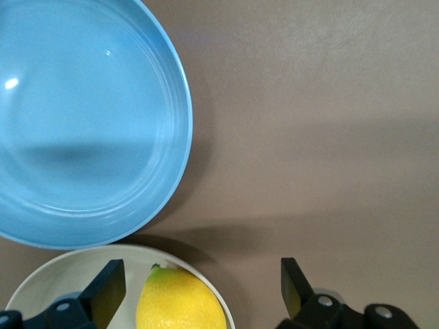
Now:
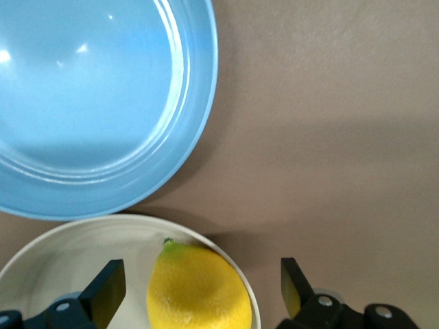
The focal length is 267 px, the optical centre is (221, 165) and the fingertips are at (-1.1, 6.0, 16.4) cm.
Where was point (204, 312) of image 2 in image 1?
out of view
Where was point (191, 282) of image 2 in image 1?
[172, 303]
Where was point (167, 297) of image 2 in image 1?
[151, 316]
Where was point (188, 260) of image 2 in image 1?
[171, 284]
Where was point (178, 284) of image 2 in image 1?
[160, 305]
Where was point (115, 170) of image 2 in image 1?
[114, 205]
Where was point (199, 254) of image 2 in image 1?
[181, 279]
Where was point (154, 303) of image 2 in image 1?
[141, 321]
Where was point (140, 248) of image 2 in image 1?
[134, 272]
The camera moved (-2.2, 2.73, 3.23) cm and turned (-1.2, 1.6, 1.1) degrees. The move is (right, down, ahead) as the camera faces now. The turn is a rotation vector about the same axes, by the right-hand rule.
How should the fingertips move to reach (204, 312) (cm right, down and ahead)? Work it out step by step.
In image 1: out of view, so can't triangulate
Depth: about 16.1 cm
Right of the camera = (x - centre x) * depth / focal length = (204 - 221) * 16.1 / 267 = -1.0 cm
Down from the camera = (y - centre y) * depth / focal length = (312 - 165) * 16.1 / 267 = 8.9 cm
From the fingertips = (right, down, depth) - fingertips = (-1.0, 8.9, 16.1) - (-1.1, 6.0, 16.4) = (0.1, 2.9, -0.3) cm
Would the fingertips close on that exact spot? no
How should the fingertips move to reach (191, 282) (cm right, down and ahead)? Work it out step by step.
In image 1: (172, 303)
Lens distortion: small
Without the rotation = (172, 303) rotated by (1.2, -1.6, -1.1) degrees = (167, 298)
Shift in x = 167 - 191 = -24 px
Pixels from centre = 167 - 221 = -54 px
Depth = (focal length * move right - pixels from centre * move ahead) / shift = (267 * (-2.2) - (-54) * 3.23) / (-24) = (-587.4 - (-174.42)) / (-24) = -412.98 / (-24) = 17.2 cm
Right of the camera = (x - centre x) * depth / focal length = (191 - 221) * 17.2 / 267 = -1.9 cm
Down from the camera = (y - centre y) * depth / focal length = (282 - 165) * 17.2 / 267 = 7.5 cm
From the fingertips = (right, down, depth) - fingertips = (-1.9, 7.5, 17.2) - (-1.1, 6.0, 16.4) = (-0.8, 1.5, 0.8) cm
Would the fingertips close on that exact spot? maybe
